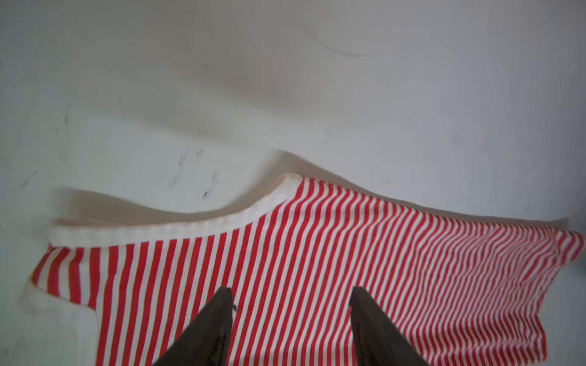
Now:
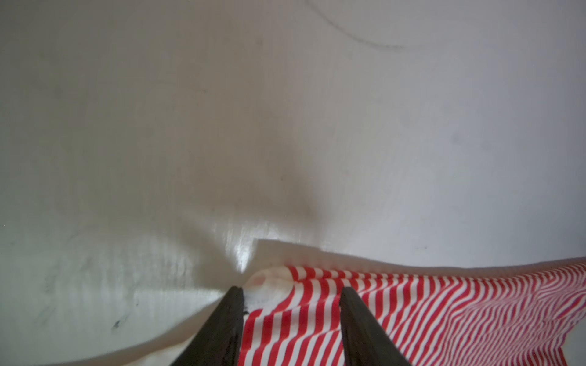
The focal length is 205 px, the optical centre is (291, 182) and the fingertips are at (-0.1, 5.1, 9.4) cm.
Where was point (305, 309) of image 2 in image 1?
[309, 208]
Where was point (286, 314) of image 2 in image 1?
[297, 208]
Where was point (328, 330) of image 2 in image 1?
[324, 228]
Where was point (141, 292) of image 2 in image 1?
[220, 175]
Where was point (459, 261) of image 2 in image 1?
[416, 199]
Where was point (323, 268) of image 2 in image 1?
[320, 180]
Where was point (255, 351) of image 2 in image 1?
[277, 232]
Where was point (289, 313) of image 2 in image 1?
[299, 208]
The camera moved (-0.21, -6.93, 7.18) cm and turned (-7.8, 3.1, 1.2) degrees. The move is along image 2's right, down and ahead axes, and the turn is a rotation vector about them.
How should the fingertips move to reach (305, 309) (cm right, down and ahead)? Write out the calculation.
In image 1: (309, 208)
Lens distortion: small
With the camera's turn undone = (309, 208) rotated by (7.8, -3.1, -1.2) degrees = (298, 180)
Parallax in y = 180 - 309 = -129 px
Pixels from centre = 180 - 182 = -2 px
Depth = (focal length × move down - pixels from centre × move ahead) / parallax = (205 × (-6.93) - (-2) × 7.18) / (-129) = (-1420.65 - (-14.36)) / (-129) = -1406.29 / (-129) = 10.9 cm
Right of the camera ≈ 0.7 cm
Down from the camera ≈ 6.3 cm
From the fingertips = (right, down, depth) - fingertips = (0.7, 6.3, 10.9) - (-0.1, 5.1, 9.4) = (0.8, 1.2, 1.5) cm
Between the fingers? maybe
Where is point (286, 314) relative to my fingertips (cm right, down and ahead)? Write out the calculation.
In image 1: (297, 208)
Lens distortion: small
With the camera's turn undone = (297, 208) rotated by (7.8, -3.1, -1.2) degrees = (286, 180)
Parallax in y = 180 - 314 = -134 px
Pixels from centre = 180 - 182 = -2 px
Depth = (focal length × move down - pixels from centre × move ahead) / parallax = (205 × (-6.93) - (-2) × 7.18) / (-134) = (-1420.65 - (-14.36)) / (-134) = -1406.29 / (-134) = 10.5 cm
Right of the camera ≈ -0.3 cm
Down from the camera ≈ 6.3 cm
From the fingertips = (right, down, depth) - fingertips = (-0.3, 6.3, 10.5) - (-0.1, 5.1, 9.4) = (-0.2, 1.2, 1.1) cm
Between the fingers? maybe
